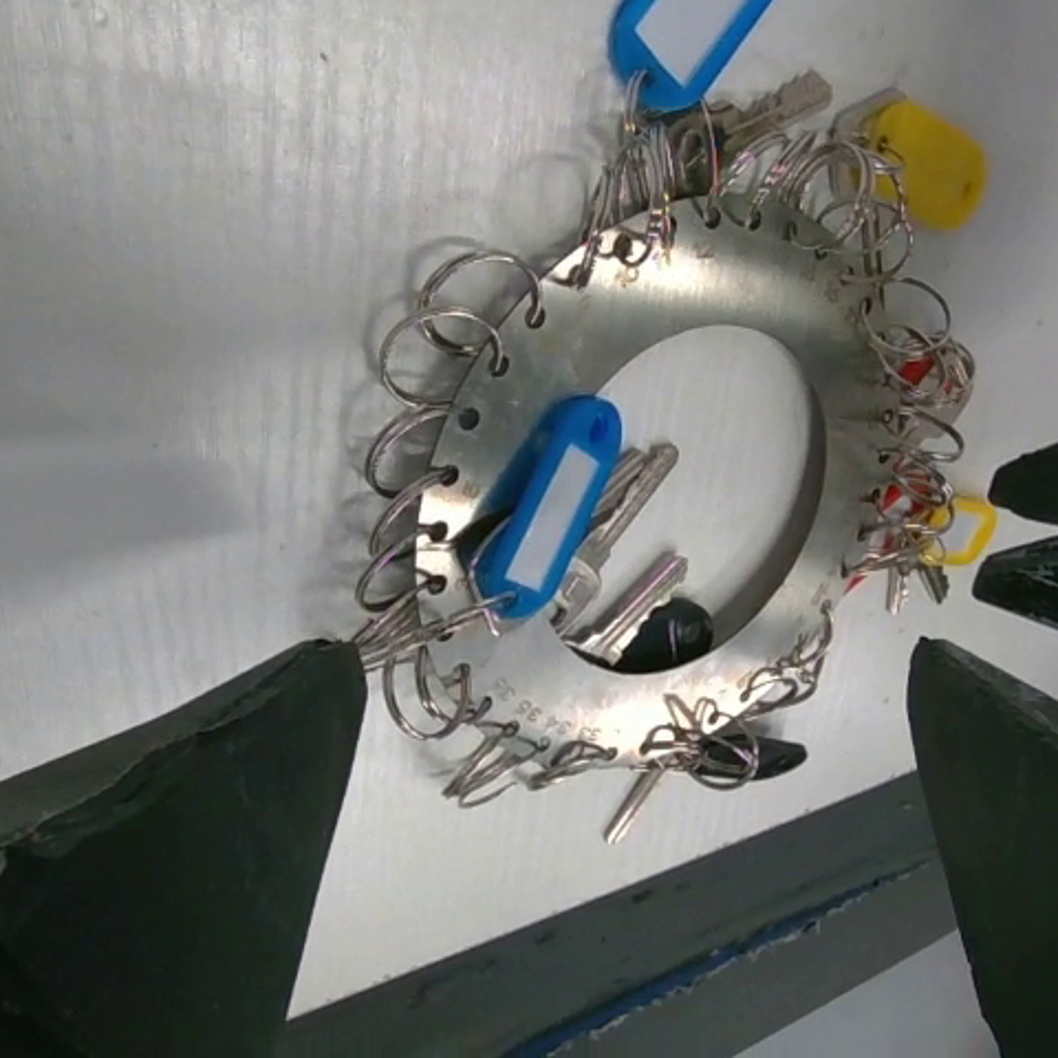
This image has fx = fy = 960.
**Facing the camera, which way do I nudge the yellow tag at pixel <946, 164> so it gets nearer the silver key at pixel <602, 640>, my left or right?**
right

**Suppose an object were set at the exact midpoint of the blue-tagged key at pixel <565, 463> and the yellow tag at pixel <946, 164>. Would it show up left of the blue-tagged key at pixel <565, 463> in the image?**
no

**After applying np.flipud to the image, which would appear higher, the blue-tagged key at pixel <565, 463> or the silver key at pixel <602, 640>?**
the silver key

